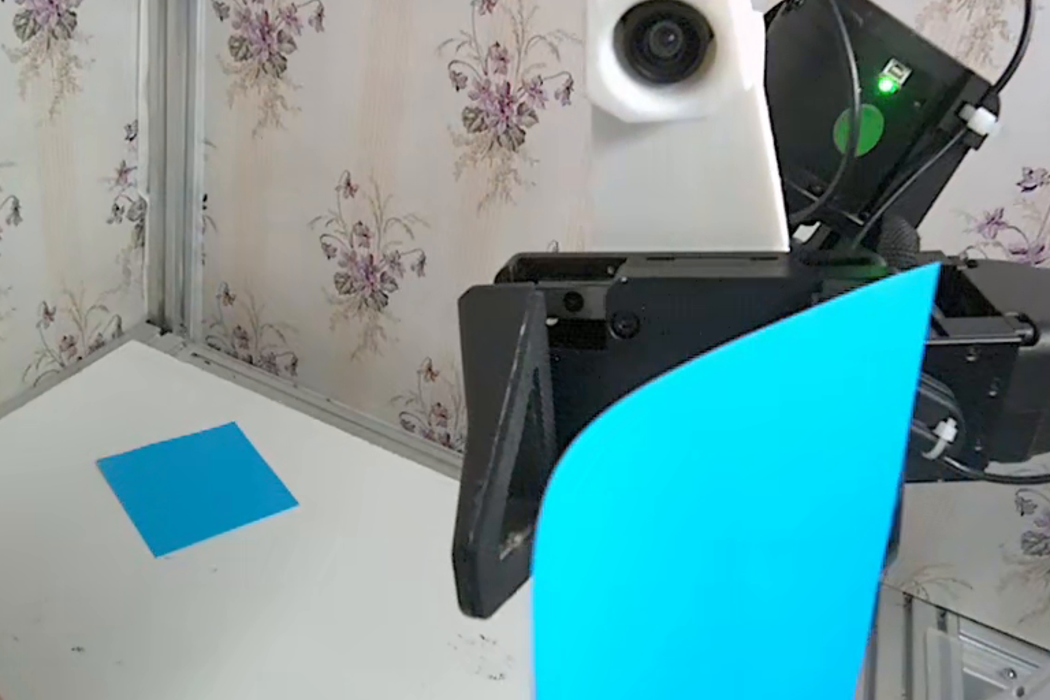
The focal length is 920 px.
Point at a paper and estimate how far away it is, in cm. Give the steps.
Position in the image: (200, 484)
Opposite edges: (124, 510), (263, 458)
Apparent span = sqrt((263 - 124)^2 + (510 - 458)^2) = 148 px
Physical span ≈ 11.5 cm
Depth = focal length * physical span / apparent span = 920 * 11.5 / 148 = 71.5 cm
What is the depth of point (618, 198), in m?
0.24
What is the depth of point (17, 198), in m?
0.77
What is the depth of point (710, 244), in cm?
24.2
